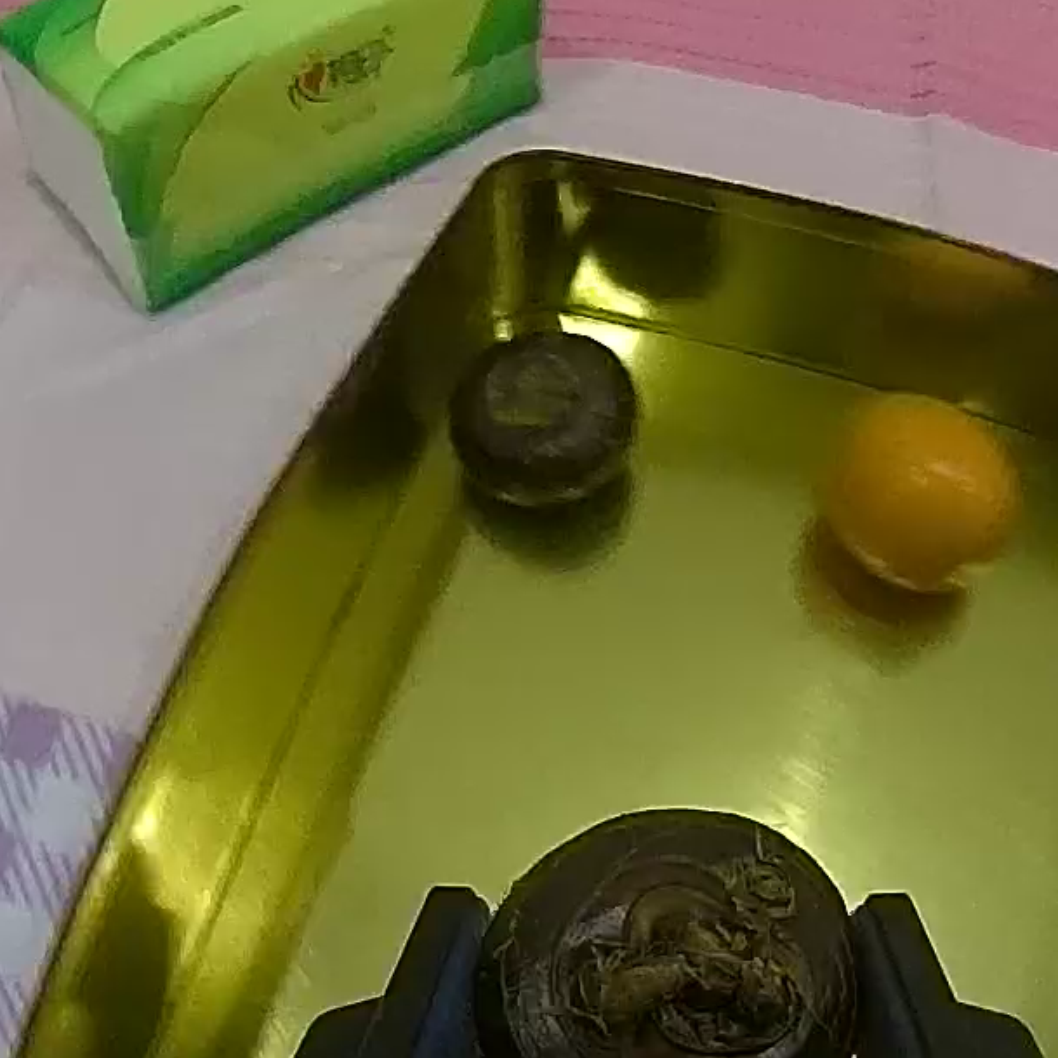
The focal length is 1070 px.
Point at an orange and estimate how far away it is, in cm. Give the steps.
Position in the image: (918, 489)
Endpoints: (829, 460), (1013, 534)
Size in pixels = √((1013 − 829)² + (534 − 460)²) = 198 px
Real size ≈ 3.8 cm
Depth = focal length × real size / size in pixels = 1070 × 3.8 / 198 = 20.5 cm
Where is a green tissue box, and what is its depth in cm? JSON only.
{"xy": [280, 72], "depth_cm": 21.8}
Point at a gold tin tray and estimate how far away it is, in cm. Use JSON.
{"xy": [1010, 855], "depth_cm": 19.0}
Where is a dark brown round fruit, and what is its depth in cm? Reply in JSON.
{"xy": [666, 994], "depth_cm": 9.5}
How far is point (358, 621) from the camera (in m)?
0.20
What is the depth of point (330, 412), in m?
0.17
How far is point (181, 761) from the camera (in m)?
0.15
